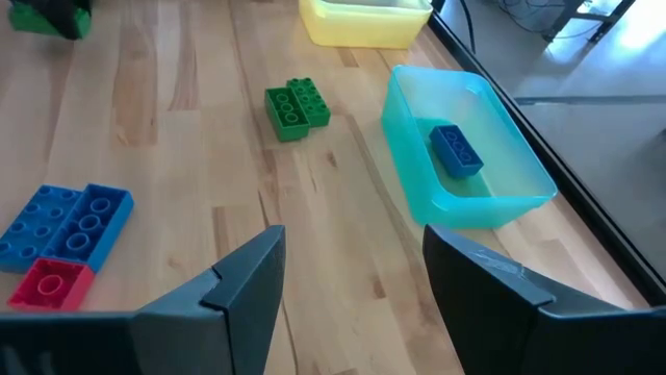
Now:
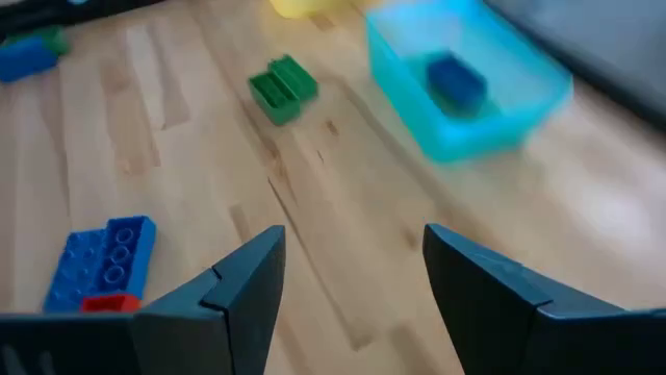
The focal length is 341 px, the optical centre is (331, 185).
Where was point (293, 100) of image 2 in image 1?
[304, 123]
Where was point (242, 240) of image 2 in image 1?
[219, 243]
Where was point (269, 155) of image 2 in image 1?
[265, 168]
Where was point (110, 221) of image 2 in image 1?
[90, 186]
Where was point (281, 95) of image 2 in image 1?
[293, 114]
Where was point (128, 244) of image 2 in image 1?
[102, 215]
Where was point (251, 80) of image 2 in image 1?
[268, 91]
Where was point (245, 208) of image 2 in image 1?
[228, 213]
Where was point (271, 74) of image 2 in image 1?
[288, 91]
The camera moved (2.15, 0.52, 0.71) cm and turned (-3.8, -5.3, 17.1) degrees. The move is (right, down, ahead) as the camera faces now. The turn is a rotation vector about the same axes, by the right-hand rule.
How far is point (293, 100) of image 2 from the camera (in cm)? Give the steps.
Same point in image 1: (304, 123)
Lens distortion: small
Corrected for the turn = (304, 123) rotated by (3.8, 5.3, -17.1) degrees = (314, 106)
Shift in x = 314 - 293 = 21 px
Pixels from centre = 314 - 331 = -17 px
Depth = (focal length * move right - pixels from centre * move ahead) / shift = (341 * 2.15 - (-17) * 0.71) / 21 = (733.15 - (-12.07)) / 21 = 745.22 / 21 = 35.5 cm
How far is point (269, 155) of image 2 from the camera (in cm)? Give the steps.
Same point in image 1: (265, 168)
Lens distortion: small
Corrected for the turn = (265, 168) rotated by (3.8, 5.3, -17.1) degrees = (291, 161)
Shift in x = 291 - 269 = 22 px
Pixels from centre = 291 - 331 = -40 px
Depth = (focal length * move right - pixels from centre * move ahead) / shift = (341 * 2.15 - (-40) * 0.71) / 22 = (733.15 - (-28.4)) / 22 = 761.55 / 22 = 34.6 cm
